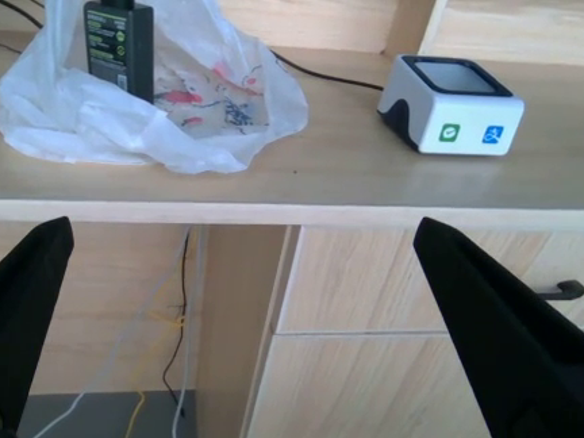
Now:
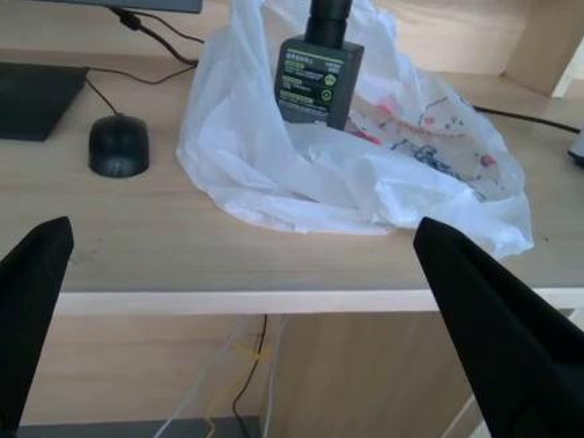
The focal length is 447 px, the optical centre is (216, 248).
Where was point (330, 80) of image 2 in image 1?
[120, 36]
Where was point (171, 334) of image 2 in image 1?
[95, 304]
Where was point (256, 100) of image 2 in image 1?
[43, 51]
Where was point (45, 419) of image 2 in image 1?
out of view
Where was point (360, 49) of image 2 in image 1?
[148, 9]
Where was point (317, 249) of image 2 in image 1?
[74, 174]
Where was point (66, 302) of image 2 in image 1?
out of view
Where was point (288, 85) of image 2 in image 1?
[93, 43]
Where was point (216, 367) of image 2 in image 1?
[142, 337]
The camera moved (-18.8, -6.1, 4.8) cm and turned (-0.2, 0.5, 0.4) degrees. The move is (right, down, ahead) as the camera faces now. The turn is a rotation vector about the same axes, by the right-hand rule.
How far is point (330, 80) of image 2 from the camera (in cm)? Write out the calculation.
Same point in image 1: (120, 36)
Lens distortion: small
Without the rotation = (120, 36) rotated by (0.2, -0.5, -0.4) degrees = (114, 34)
Shift in x = 114 - 330 = -216 px
Pixels from centre = 114 - 216 = -102 px
Depth = (focal length * move right - pixels from centre * move ahead) / shift = (447 * (-18.8) - (-102) * 4.8) / (-216) = (-8403.6 - (-489.6)) / (-216) = -7914 / (-216) = 36.6 cm
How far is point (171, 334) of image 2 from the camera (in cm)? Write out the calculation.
Same point in image 1: (95, 304)
Lens distortion: small
Without the rotation = (95, 304) rotated by (0.2, -0.5, -0.4) degrees = (91, 303)
Shift in x = 91 - 171 = -80 px
Pixels from centre = 91 - 216 = -125 px
Depth = (focal length * move right - pixels from centre * move ahead) / shift = (447 * (-18.8) - (-125) * 4.8) / (-80) = (-8403.6 - (-600)) / (-80) = -7803.6 / (-80) = 97.5 cm
